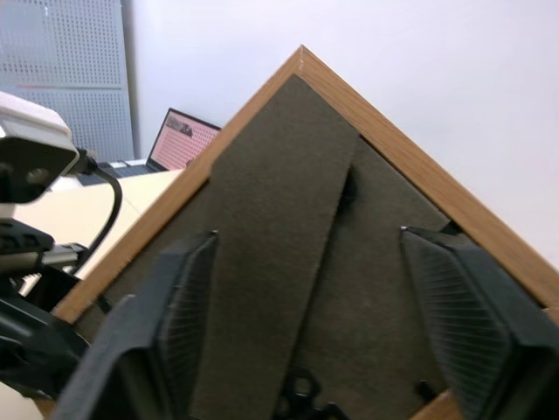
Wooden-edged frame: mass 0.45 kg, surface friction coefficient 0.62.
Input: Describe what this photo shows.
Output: A wooden-edged frame with a dark brown backing is tilted so that one corner points up, with dark gripper fingers in the foreground on both sides. Behind it are a pale tabletop with an open laptop, a plain light wall and a perforated panel. Part of some robotic or camera equipment with a black cable shows at the left.
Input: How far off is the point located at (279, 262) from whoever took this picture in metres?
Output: 0.106
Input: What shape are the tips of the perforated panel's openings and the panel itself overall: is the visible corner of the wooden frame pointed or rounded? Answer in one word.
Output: Pointed
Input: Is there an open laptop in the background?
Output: Yes, on the pale tabletop.
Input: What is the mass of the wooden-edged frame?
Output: The wooden-edged frame has a mass of 0.45 kg.
